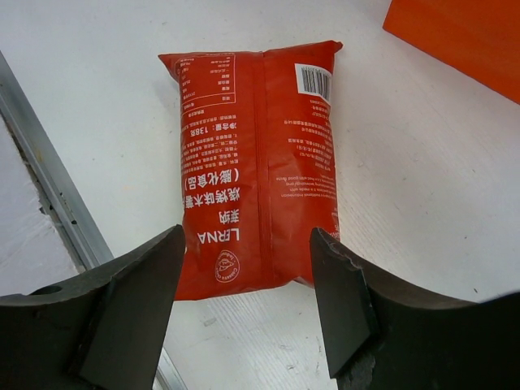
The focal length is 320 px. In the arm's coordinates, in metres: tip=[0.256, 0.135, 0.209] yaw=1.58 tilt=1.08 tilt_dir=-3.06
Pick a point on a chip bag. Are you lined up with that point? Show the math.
Chip bag: pixel (258, 172)
Spot straight below the gripper: (268, 244)
Error right in the image ≈ -0.007 m
Error up in the image ≈ 0.057 m
Image right, in the arm's axes = (cos(yaw), sin(yaw)) = (cos(1.58), sin(1.58)) = (-0.009, 1.000)
Image up, in the arm's axes = (-sin(yaw), cos(yaw)) = (-1.000, -0.009)
Move = error right · image right + error up · image up = -0.007 · (-0.009, 1.000) + 0.057 · (-1.000, -0.009) = (-0.057, -0.008) m
Target = tip + move = (0.256, 0.135) + (-0.057, -0.008) = (0.199, 0.127) m
Length of the move = √((-0.057)² + (-0.008)²) = 0.058 m
Lined up (within 0.02 m)? 0.058 ≥ 0.02, so no
